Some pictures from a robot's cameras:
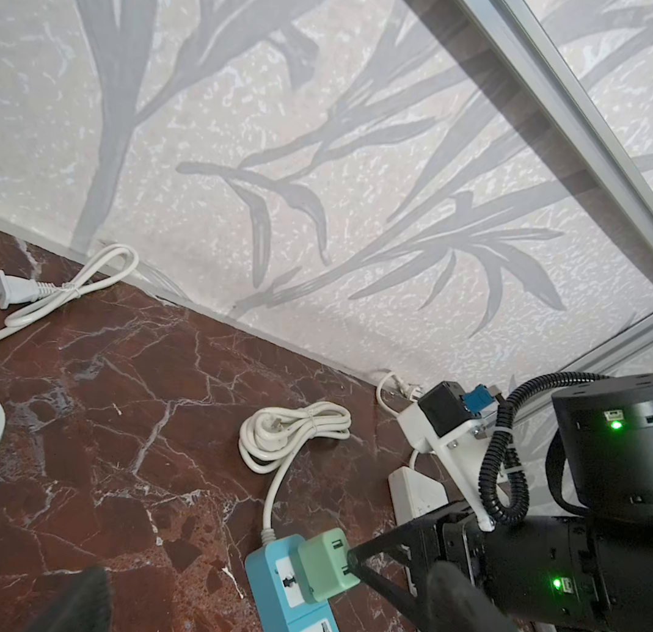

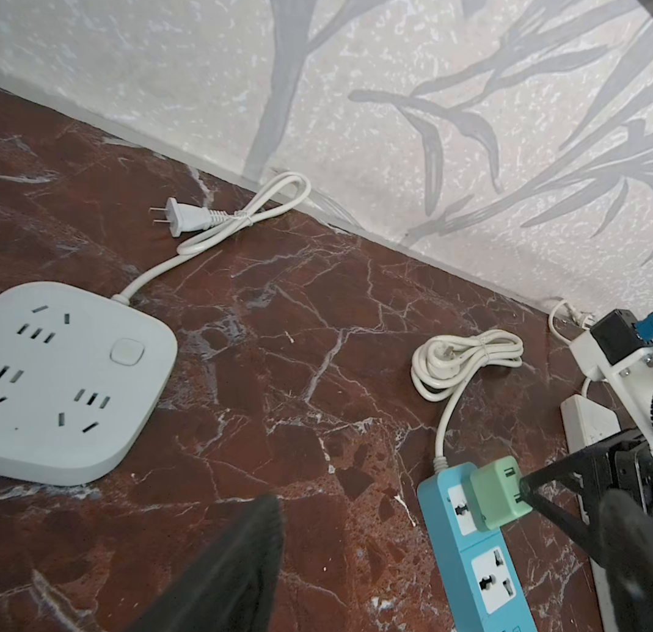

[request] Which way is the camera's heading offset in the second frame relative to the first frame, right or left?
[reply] left
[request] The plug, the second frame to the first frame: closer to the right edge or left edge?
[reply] left edge
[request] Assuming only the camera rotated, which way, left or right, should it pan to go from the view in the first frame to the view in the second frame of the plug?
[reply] left
